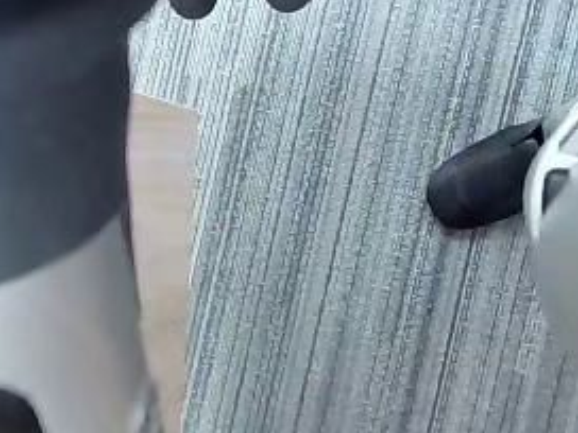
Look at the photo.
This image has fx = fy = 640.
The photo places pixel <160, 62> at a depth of 673 millimeters.
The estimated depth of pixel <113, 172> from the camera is 62 millimeters.
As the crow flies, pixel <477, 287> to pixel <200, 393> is 288 millimeters.
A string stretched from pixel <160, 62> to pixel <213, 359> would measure 317 millimeters.
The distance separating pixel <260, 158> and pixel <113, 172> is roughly 588 millimeters.
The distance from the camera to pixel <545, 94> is 576 millimeters.
